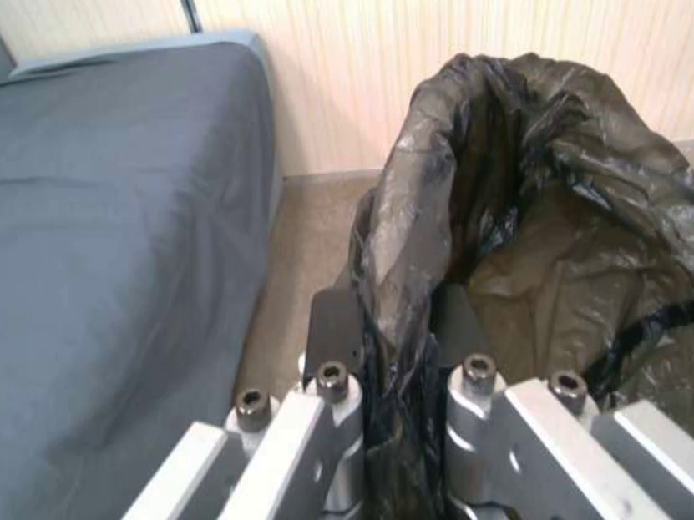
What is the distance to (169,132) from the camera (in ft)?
1.850

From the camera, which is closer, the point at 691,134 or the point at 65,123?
the point at 65,123

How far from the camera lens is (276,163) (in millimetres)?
867

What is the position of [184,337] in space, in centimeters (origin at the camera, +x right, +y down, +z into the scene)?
(-18.4, 6.6, 46.4)

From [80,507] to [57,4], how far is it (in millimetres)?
794

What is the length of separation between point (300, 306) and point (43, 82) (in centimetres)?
57.0

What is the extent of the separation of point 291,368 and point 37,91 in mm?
596

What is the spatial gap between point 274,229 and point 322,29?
1.060 feet

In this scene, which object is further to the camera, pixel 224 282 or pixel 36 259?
pixel 224 282

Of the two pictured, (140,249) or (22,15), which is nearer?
(140,249)

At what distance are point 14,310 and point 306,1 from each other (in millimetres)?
579

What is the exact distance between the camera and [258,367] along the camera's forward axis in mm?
691

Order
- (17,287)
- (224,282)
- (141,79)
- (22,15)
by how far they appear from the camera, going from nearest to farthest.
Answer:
(17,287)
(224,282)
(141,79)
(22,15)

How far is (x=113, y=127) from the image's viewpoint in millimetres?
595

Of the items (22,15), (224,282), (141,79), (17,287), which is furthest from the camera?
(22,15)

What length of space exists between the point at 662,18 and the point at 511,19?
238 millimetres

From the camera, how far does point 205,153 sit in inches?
21.68

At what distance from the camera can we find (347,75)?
816 millimetres

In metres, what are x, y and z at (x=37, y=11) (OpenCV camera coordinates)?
(-0.626, -0.378, 0.823)

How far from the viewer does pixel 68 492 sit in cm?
33.5

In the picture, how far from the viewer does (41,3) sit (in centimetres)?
81.3

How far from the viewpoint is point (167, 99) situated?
62.7 cm

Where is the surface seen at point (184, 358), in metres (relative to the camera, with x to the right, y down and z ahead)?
(-0.183, 0.084, 0.459)
